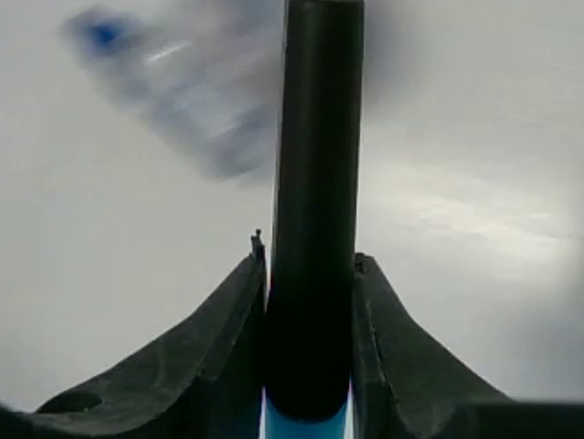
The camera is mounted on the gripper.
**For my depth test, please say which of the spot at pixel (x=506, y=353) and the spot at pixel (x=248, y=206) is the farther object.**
the spot at pixel (x=248, y=206)

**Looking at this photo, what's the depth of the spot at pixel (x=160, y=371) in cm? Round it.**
9 centimetres

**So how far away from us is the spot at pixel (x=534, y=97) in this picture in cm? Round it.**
23 centimetres

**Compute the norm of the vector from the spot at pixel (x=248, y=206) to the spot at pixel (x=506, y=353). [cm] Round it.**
12 centimetres

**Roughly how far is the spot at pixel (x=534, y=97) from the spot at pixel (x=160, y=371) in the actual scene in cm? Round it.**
18 centimetres

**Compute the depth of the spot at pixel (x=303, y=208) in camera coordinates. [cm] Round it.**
12 centimetres

